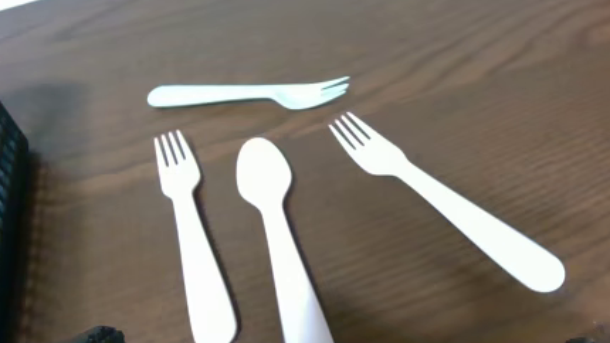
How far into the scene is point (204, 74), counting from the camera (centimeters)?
Roughly 38.9 cm from the viewpoint.

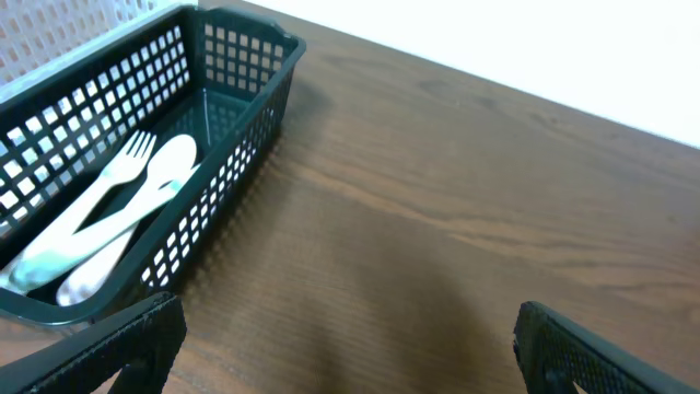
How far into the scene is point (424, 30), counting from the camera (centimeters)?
Roughly 54.1 cm from the viewpoint.

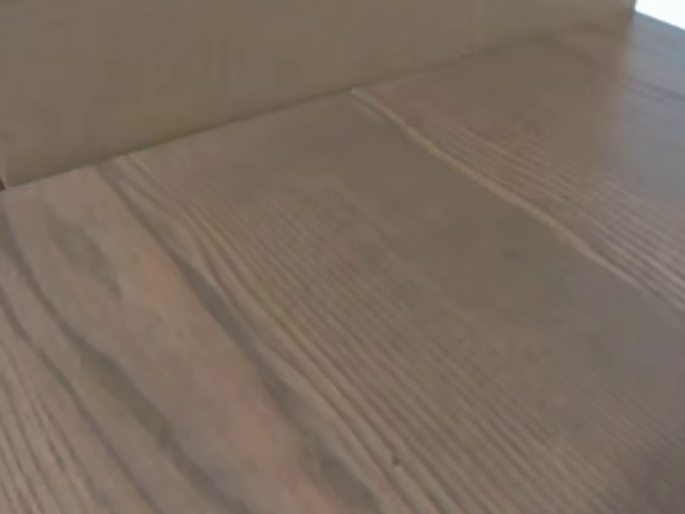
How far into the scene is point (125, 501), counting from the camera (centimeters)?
Roughly 28.8 cm from the viewpoint.

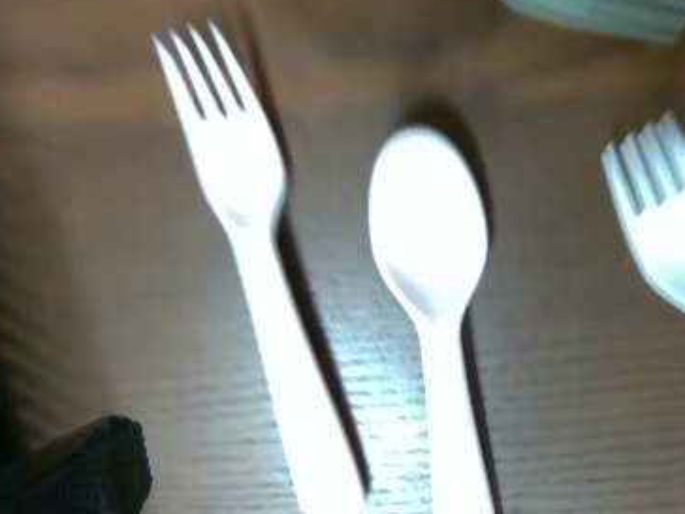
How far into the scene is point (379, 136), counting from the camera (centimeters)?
Roughly 17.7 cm from the viewpoint.

